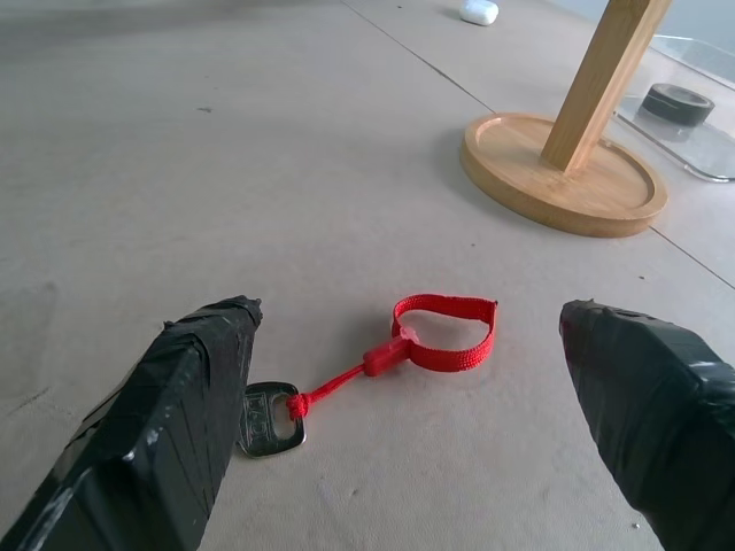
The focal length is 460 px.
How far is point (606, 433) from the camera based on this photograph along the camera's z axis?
0.268 ft

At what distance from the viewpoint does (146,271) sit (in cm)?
19.2

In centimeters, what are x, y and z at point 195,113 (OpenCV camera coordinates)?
(-10.7, -10.6, 29.2)

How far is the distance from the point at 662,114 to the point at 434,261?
0.309m

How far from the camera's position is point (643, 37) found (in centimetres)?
23.9

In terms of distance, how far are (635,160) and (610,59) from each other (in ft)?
0.280

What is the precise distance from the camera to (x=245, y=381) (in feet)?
0.308

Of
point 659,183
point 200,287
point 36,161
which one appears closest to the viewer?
point 200,287

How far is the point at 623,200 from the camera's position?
0.265m

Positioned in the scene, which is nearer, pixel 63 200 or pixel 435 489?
pixel 435 489

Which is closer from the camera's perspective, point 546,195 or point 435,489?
point 435,489

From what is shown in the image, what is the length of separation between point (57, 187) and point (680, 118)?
1.513 feet

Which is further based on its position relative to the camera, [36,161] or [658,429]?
[36,161]

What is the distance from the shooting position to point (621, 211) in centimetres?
25.4

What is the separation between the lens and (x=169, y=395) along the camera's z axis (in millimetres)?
62

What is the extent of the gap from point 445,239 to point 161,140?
17.4 cm

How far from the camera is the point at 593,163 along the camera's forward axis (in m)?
0.295

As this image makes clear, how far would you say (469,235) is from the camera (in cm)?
23.8

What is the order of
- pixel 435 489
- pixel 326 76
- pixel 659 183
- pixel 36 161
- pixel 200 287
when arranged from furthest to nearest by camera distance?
pixel 326 76 > pixel 659 183 > pixel 36 161 > pixel 200 287 > pixel 435 489

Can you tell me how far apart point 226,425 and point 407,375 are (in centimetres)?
9.8

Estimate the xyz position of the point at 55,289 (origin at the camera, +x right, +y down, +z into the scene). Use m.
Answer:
(-0.122, 0.005, 0.179)

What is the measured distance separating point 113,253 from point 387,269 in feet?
0.400

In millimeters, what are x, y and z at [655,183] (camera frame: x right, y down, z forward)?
(185, -59, 282)
